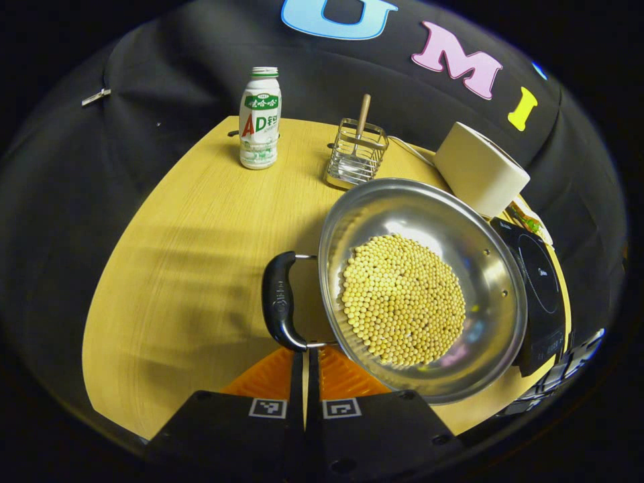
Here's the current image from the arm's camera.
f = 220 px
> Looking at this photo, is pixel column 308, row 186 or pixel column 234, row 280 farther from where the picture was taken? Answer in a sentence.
Given pixel column 308, row 186 and pixel column 234, row 280, the farther one from the lens is pixel column 308, row 186.
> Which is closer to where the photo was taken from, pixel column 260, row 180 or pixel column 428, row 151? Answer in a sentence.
Of pixel column 260, row 180 and pixel column 428, row 151, nearest the camera position is pixel column 260, row 180.
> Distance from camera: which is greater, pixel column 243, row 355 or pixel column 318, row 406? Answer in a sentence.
Of pixel column 243, row 355 and pixel column 318, row 406, the one sitting further away is pixel column 243, row 355.
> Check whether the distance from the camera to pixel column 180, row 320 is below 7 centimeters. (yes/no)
no
